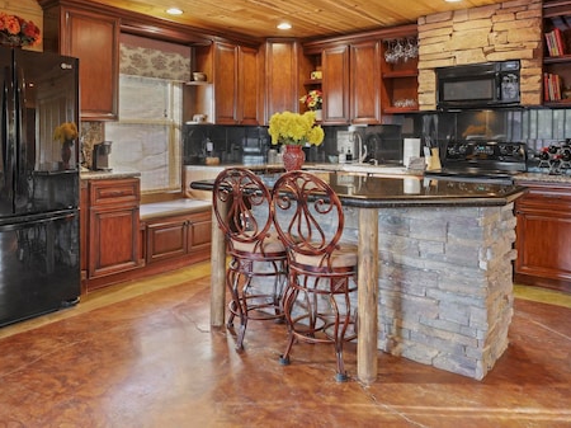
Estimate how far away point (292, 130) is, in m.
3.148
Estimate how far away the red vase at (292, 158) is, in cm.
322.5
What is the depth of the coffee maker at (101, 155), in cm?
425.8
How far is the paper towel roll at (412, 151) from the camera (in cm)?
500.0
